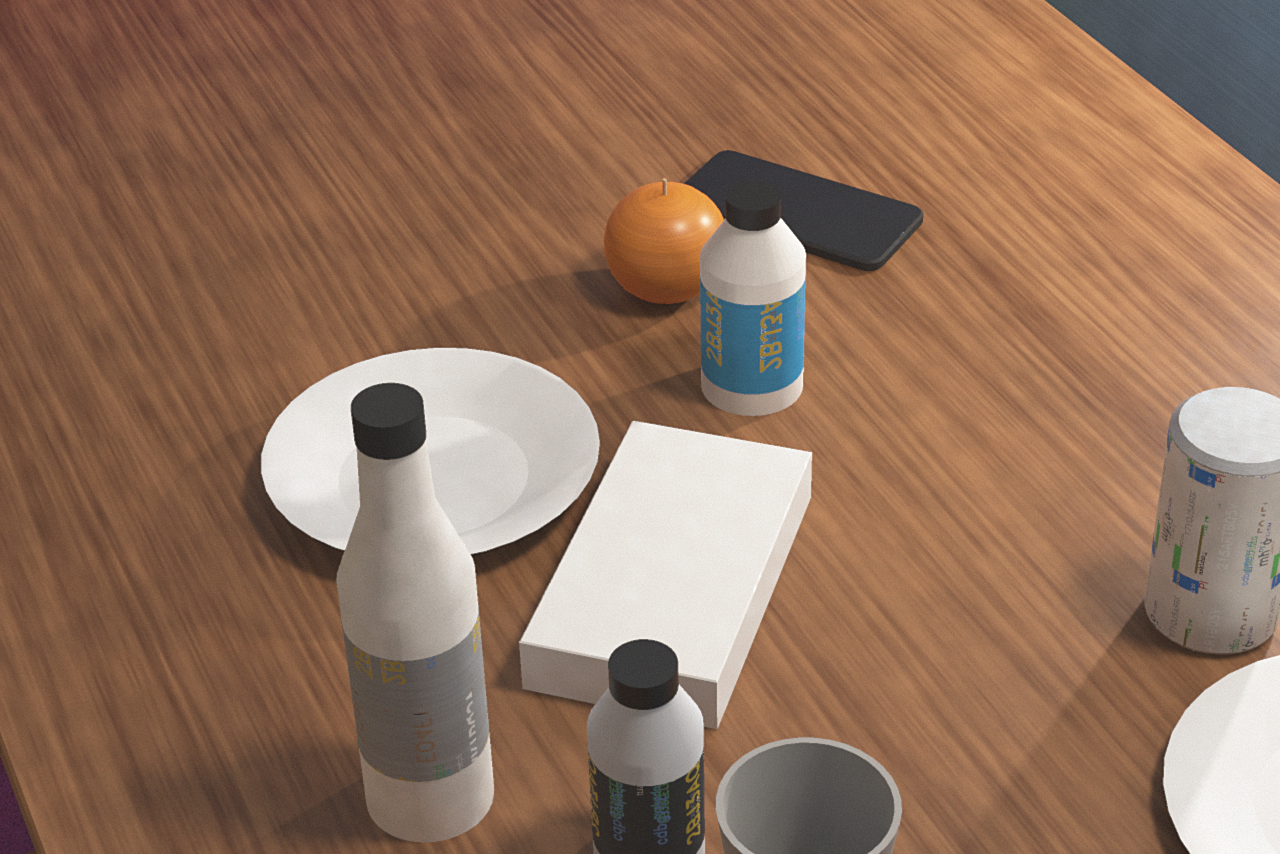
open gripper how much for the bottle at <752, 305>?
0.2 feet
how long the bottle at <752, 305> is?
0.4 feet
Tell me the distance from the camera to the bottle at <752, 305>.
4.3 feet
